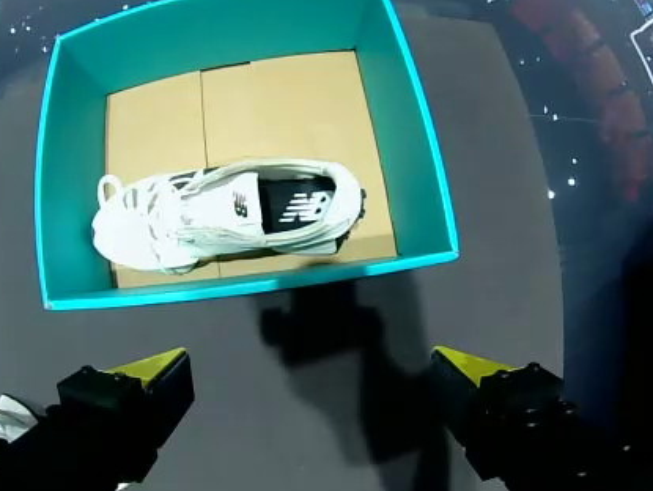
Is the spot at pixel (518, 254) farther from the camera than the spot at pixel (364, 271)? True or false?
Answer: True
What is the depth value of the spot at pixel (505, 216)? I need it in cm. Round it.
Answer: About 42 centimetres
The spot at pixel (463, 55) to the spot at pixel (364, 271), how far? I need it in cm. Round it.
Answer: About 41 centimetres
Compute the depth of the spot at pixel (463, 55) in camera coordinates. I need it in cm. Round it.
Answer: About 44 centimetres
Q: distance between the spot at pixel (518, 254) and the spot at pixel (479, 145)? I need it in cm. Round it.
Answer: About 16 centimetres
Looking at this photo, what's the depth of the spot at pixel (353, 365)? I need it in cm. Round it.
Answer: About 38 centimetres
